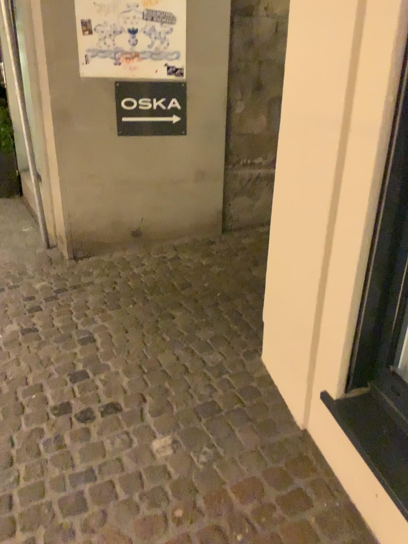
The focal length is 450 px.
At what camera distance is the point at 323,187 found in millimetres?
1489

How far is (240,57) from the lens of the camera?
143 inches

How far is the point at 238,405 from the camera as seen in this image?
197 cm

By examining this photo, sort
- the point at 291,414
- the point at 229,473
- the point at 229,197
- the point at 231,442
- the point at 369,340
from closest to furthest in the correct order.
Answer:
1. the point at 369,340
2. the point at 229,473
3. the point at 231,442
4. the point at 291,414
5. the point at 229,197

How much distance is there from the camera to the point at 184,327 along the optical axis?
103 inches

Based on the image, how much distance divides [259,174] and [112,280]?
168cm

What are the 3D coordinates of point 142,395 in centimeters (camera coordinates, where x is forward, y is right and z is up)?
(205, -28, -59)

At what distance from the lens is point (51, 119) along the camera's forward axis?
11.7 ft

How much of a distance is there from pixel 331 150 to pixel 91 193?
2617 millimetres

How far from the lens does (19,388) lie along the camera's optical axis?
83.2 inches

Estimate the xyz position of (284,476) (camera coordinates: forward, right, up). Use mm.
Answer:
(1612, 294, -756)

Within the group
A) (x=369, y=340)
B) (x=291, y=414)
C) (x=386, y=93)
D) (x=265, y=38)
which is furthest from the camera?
(x=265, y=38)

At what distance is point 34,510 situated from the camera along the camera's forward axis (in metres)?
1.51

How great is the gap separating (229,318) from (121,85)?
2.00 metres

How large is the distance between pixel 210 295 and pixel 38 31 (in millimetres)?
2426

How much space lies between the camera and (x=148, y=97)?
349 centimetres

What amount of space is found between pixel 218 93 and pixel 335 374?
9.05ft

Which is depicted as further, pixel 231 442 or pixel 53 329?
pixel 53 329

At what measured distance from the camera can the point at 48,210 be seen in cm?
405

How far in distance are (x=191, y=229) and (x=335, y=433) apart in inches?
105

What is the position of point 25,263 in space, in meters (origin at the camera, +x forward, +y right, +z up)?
(3.77, -1.50, 0.02)

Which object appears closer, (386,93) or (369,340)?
(386,93)

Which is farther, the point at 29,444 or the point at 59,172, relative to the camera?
the point at 59,172
